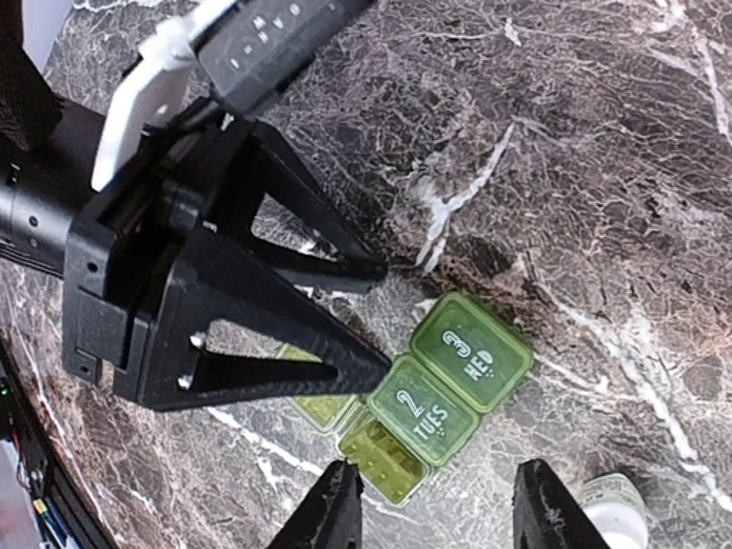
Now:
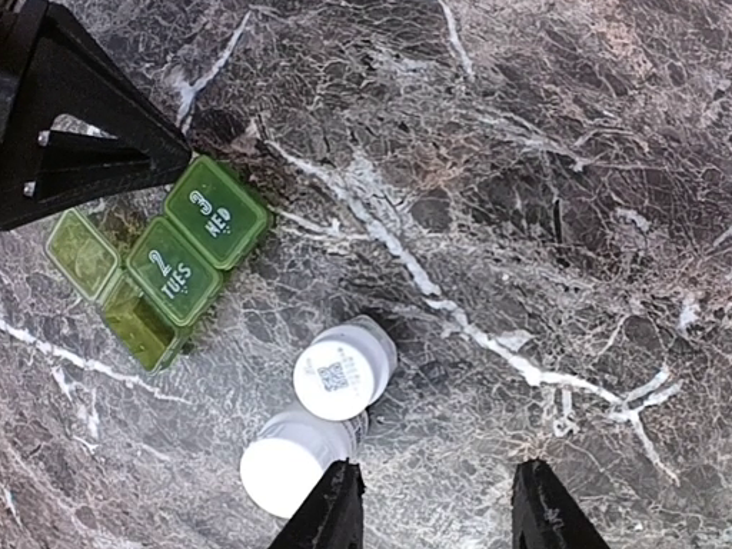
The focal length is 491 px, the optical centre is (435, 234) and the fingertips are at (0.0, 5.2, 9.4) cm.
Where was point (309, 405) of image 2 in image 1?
out of view
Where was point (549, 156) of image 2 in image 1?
out of view
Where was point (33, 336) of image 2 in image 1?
[239, 423]
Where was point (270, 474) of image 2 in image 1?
out of view
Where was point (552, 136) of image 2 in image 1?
out of view
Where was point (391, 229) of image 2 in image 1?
[660, 393]
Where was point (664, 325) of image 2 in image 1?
out of view
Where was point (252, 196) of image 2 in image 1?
[518, 342]
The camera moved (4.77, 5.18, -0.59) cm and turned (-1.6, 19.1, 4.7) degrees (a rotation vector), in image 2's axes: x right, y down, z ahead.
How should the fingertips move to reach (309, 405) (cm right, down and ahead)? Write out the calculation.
Match in image 1: out of view, so can't triangulate
Estimated depth ≈ 14.0 cm
Right of the camera ≈ -3.8 cm
Down from the camera ≈ 5.2 cm
From the fingertips = (right, down, depth) − fingertips = (-3.8, 5.2, 14.0) − (0.0, 5.2, 9.4) = (-3.8, 0.0, 4.6) cm
Between the fingers? no
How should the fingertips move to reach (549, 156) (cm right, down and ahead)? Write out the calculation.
Match in image 1: out of view, so can't triangulate
Estimated depth ≈ 18.9 cm
Right of the camera = (x − centre x) × depth / focal length = (549 − 435) × 18.9 / 491 = 4.4 cm
Down from the camera = (y − centre y) × depth / focal length = (156 − 234) × 18.9 / 491 = -3.0 cm
From the fingertips = (right, down, depth) − fingertips = (4.4, -3.0, 18.9) − (0.0, 5.2, 9.4) = (4.4, -8.2, 9.5) cm
Between the fingers? no
